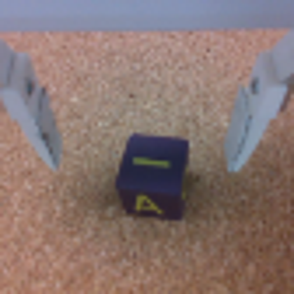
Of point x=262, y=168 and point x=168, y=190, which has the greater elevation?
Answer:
point x=168, y=190
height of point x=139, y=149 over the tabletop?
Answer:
around 0.036 meters
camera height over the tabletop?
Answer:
around 0.196 meters
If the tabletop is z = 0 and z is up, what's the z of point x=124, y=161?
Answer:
around 0.036 meters
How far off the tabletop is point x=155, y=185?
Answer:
around 0.035 meters
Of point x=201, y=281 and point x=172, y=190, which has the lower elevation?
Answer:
point x=201, y=281
